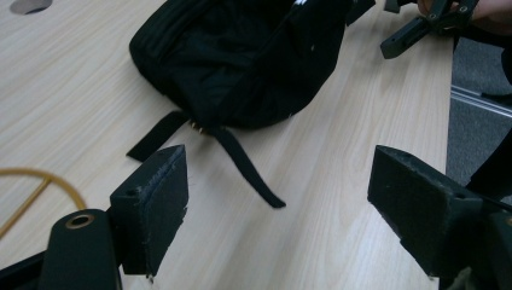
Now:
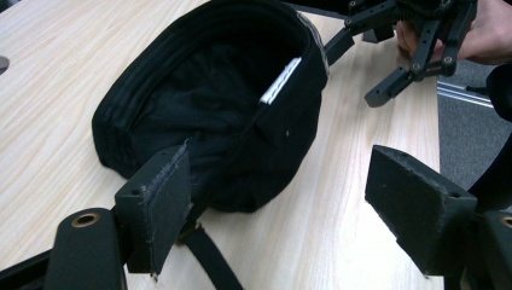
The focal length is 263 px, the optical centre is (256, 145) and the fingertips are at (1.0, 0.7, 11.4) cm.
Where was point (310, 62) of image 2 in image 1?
out of view
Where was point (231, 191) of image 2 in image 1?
[258, 94]
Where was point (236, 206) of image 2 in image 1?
[258, 117]
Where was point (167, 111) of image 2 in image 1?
[196, 50]
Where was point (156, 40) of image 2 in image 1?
out of view
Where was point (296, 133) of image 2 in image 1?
[319, 52]
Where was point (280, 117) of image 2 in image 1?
[309, 23]
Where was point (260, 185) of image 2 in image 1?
[283, 97]
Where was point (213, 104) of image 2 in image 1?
[238, 47]
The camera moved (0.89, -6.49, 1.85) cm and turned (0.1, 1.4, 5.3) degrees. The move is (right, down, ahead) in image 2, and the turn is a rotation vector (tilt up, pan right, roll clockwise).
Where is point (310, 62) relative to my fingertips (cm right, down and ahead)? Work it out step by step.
Same point in image 1: out of view, so can't triangulate
Depth by eye ≈ 16.2 cm
Right of the camera = (x - centre x) · depth / focal length = (310 - 256) · 16.2 / 263 = 3.3 cm
Down from the camera = (y - centre y) · depth / focal length = (62 - 145) · 16.2 / 263 = -5.1 cm
From the fingertips = (right, down, depth) - fingertips = (3.3, -5.1, 16.2) - (1.0, 0.7, 11.4) = (2.3, -5.8, 4.8) cm
Would the fingertips close on that exact spot? no
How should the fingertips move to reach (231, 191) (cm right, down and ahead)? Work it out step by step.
Same point in image 1: (258, 94)
Lens distortion: small
Corrected for the turn = (258, 94) rotated by (-0.1, -1.4, -5.3) degrees = (247, 95)
Parallax in y = 95 - 191 = -96 px
Pixels from centre = 95 - 145 = -50 px
Depth = (focal length · move down - pixels from centre · move ahead) / parallax = (263 · (-6.49) - (-50) · 1.85) / (-96) = (-1706.87 - (-92.5)) / (-96) = -1614.37 / (-96) = 16.8 cm
Right of the camera = (x - centre x) · depth / focal length = (231 - 256) · 16.8 / 263 = -1.6 cm
Down from the camera = (y - centre y) · depth / focal length = (191 - 145) · 16.8 / 263 = 2.9 cm
From the fingertips = (right, down, depth) - fingertips = (-1.6, 2.9, 16.8) - (1.0, 0.7, 11.4) = (-2.6, 2.2, 5.4) cm
Would the fingertips close on that exact spot? no
